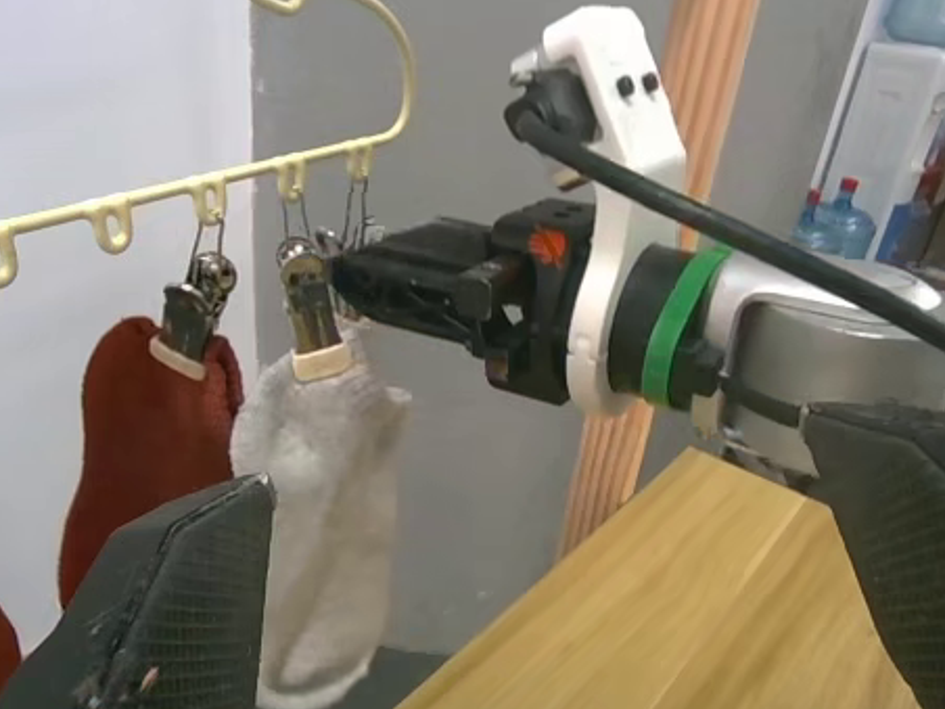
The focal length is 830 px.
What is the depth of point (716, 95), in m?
0.425
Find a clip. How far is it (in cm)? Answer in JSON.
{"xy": [205, 306], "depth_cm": 28.3}
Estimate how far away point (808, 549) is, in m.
0.565
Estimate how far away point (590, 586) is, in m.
0.498
